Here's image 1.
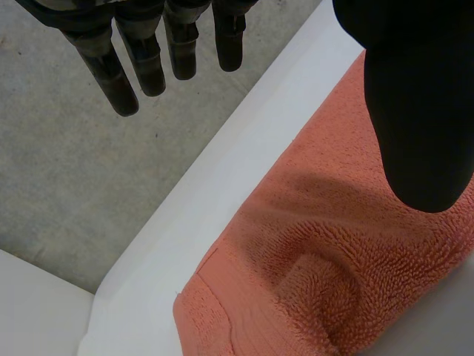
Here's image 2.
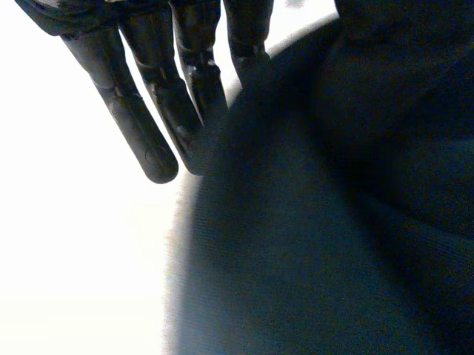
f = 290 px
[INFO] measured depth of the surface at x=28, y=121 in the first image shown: 0.542 m
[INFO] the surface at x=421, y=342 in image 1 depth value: 0.128 m
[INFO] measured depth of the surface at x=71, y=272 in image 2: 0.564 m
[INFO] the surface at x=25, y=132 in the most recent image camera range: 0.629 m
